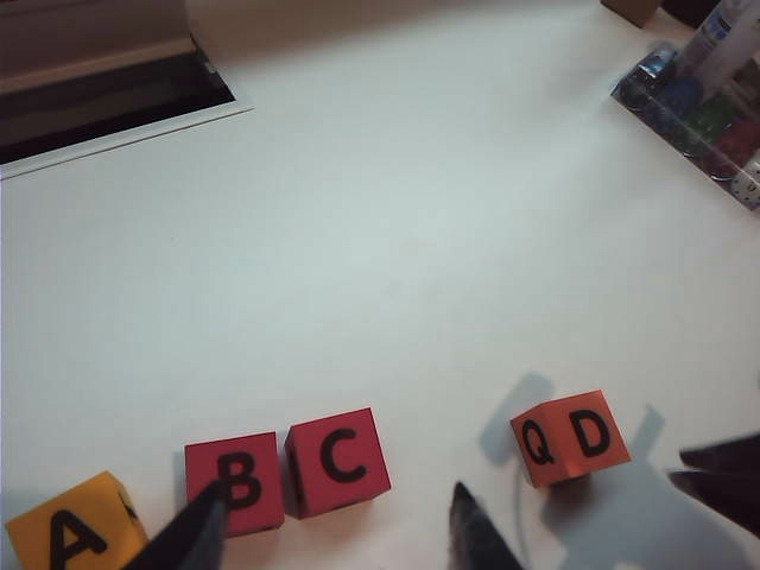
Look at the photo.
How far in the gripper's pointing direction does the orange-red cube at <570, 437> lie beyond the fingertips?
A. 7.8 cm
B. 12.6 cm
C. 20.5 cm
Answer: C. 20.5 cm
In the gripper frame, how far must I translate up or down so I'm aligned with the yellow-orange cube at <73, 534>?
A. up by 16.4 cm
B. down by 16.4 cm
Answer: B. down by 16.4 cm
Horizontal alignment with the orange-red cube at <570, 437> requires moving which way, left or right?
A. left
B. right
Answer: B. right
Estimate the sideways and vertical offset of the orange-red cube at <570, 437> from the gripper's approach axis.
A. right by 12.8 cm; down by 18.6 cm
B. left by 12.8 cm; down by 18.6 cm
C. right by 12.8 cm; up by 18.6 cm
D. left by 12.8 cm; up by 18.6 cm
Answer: A. right by 12.8 cm; down by 18.6 cm
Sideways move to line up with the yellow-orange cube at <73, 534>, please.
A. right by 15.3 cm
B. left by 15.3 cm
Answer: B. left by 15.3 cm
